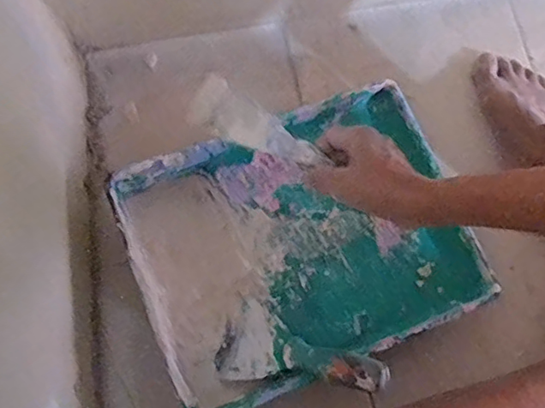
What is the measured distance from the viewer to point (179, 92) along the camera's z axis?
681mm

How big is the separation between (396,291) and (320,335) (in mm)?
99

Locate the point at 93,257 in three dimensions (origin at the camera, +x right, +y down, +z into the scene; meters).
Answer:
(-0.202, 0.060, 0.610)

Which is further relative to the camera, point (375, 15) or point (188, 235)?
point (375, 15)

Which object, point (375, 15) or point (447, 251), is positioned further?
point (375, 15)

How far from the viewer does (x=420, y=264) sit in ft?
1.982

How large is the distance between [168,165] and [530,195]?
0.358 metres

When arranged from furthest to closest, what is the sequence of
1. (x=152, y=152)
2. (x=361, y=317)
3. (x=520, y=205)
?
(x=152, y=152) → (x=361, y=317) → (x=520, y=205)

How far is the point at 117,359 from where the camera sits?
593mm

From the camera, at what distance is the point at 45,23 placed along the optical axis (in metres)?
0.573

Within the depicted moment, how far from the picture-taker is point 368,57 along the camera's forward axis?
2.244ft

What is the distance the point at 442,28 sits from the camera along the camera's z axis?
68.9 cm

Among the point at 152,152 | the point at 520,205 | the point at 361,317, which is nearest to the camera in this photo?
the point at 520,205

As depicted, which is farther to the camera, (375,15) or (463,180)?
(375,15)

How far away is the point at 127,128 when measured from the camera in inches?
26.41

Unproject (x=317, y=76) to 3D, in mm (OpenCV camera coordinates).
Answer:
(57, -161, 683)

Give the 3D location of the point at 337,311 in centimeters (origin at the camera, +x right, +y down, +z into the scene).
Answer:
(7.1, 11.7, 58.9)

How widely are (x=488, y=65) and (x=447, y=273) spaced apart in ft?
0.880

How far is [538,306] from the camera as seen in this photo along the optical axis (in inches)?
23.99

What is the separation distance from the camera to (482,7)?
0.689m

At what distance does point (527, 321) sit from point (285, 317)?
27.5 cm

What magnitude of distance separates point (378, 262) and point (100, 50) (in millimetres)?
433

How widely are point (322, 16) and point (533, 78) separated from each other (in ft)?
0.889
